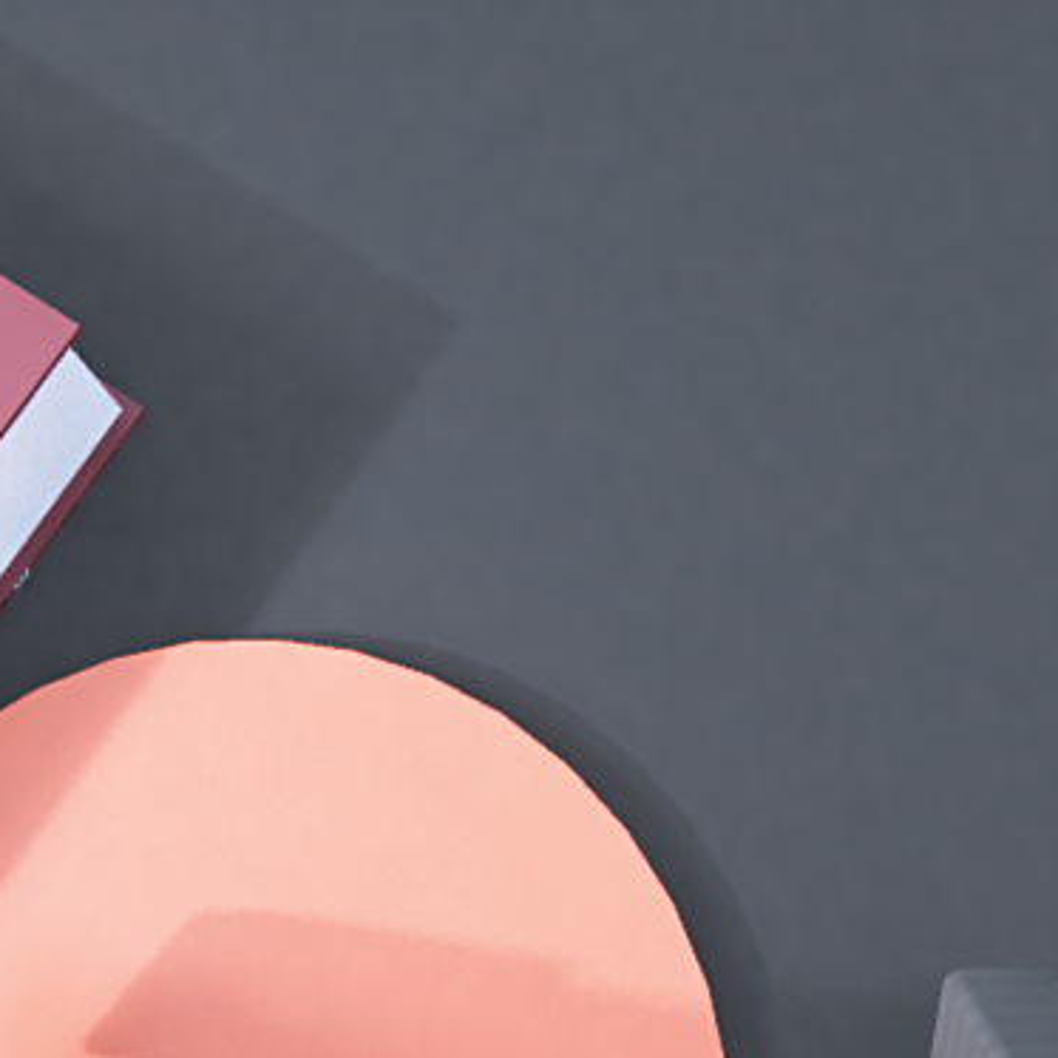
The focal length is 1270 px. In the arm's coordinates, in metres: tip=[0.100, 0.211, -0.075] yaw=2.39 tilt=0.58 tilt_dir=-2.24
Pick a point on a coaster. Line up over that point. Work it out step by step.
Coaster: at (282, 1016)
Where the gripper would land: (458, 1022)
Error right in the picture ~ -0.017 m
Error up in the picture ~ 0.001 m
Picture right, in the arm's axes = (cos(yaw), sin(yaw)) = (cos(2.39), sin(2.39)) = (-0.731, 0.683)
Picture up, in the arm's axes = (-sin(yaw), cos(yaw)) = (-0.683, -0.731)
Move = error right * picture right + error up * picture up = -0.017 * (-0.731, 0.683) + 0.001 * (-0.683, -0.731) = (0.012, -0.012) m
Goal = tip + move = (0.100, 0.211) + (0.012, -0.012) = (0.112, 0.199) m
Length of the move = sqrt(0.012**2 + (-0.012)**2) = 0.017 m
Lined up already (within 0.02 m)? 0.017 < 0.02, so yes
